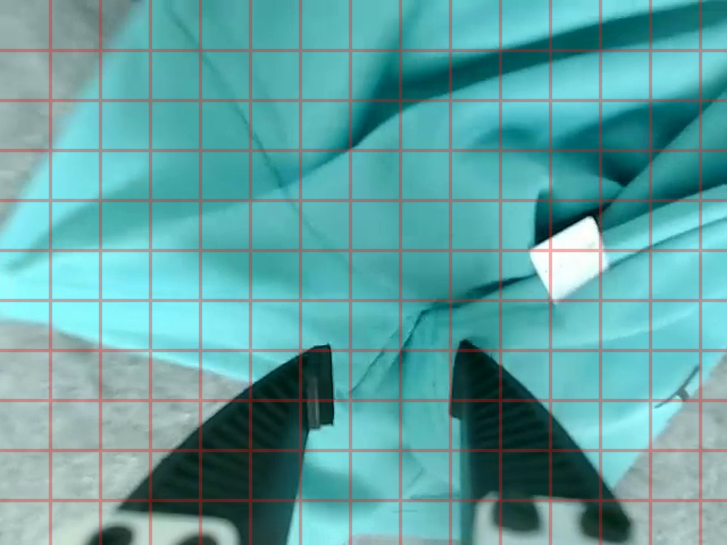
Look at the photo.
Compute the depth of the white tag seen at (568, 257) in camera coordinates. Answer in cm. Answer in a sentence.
I'd say 13.5cm.
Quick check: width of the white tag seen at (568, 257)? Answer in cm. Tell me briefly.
About 1.9cm, judging by the image.
